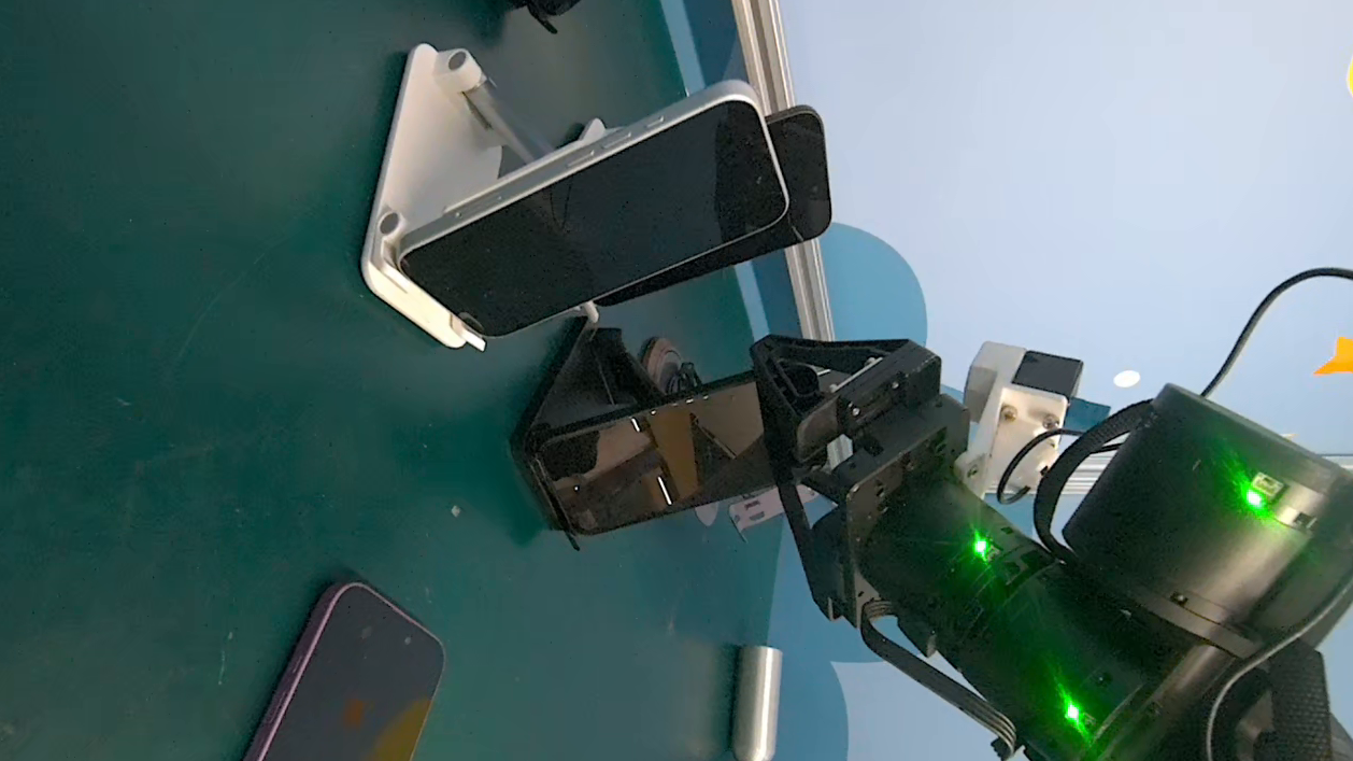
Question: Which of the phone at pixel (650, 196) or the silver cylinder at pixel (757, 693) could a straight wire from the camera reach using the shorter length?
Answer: The phone

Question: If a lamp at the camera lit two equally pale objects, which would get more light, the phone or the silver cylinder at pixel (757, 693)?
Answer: The phone

